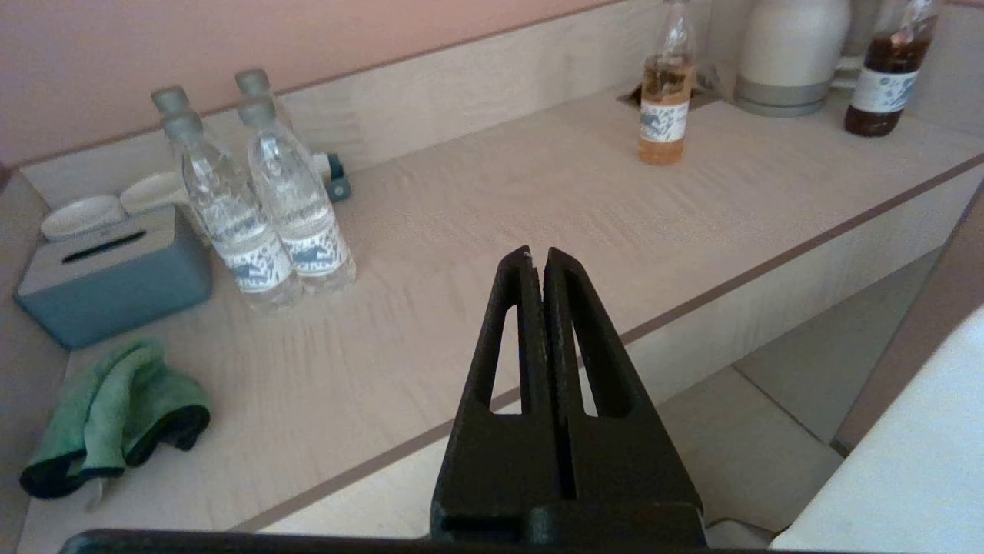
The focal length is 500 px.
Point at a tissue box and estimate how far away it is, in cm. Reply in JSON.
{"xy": [114, 278], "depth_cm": 54.1}
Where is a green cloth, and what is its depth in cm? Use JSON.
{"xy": [131, 406], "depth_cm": 44.3}
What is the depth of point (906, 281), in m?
0.856
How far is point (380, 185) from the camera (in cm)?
78.1
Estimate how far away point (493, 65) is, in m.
0.831
